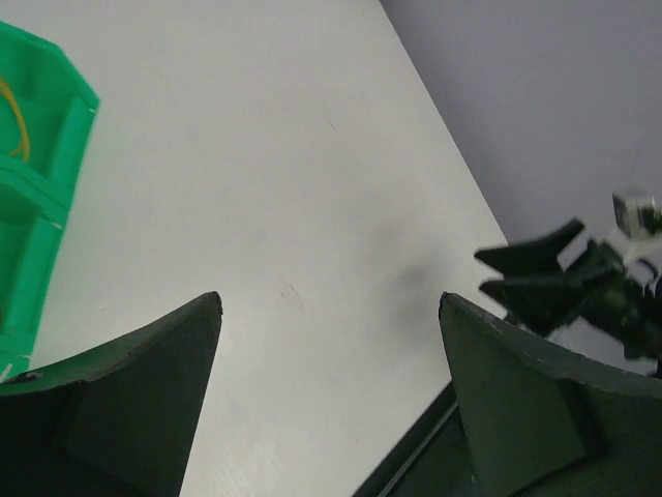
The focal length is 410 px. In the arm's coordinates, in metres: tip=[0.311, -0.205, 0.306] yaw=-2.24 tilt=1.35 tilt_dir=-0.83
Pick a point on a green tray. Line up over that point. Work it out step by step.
Green tray: at (58, 104)
Going straight down, the gripper lands at: (143, 383)
Offset right in the picture ≈ -0.124 m
Offset up in the picture ≈ 0.239 m
Picture right, in the arm's axes = (cos(yaw), sin(yaw)) = (cos(-2.24), sin(-2.24)) = (-0.620, -0.784)
Picture up, in the arm's axes = (-sin(yaw), cos(yaw)) = (0.784, -0.620)
Move = offset right × picture right + offset up × picture up = -0.124 × (-0.620, -0.784) + 0.239 × (0.784, -0.620) = (0.264, -0.051) m
New position = tip + move = (0.311, -0.205) + (0.264, -0.051) = (0.575, -0.256) m
Distance to move = √(0.264² + (-0.051)²) = 0.269 m
Already lined up (within 0.02 m)? 0.269 ≥ 0.02, so no
